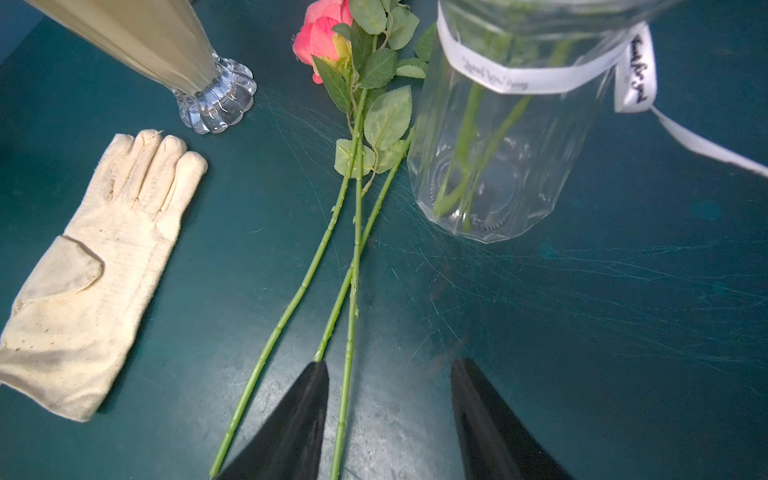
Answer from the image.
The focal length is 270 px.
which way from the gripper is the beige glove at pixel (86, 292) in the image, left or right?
Left
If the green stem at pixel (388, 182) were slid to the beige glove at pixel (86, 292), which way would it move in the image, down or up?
Down
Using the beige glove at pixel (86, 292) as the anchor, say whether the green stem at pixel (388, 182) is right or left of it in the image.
Right
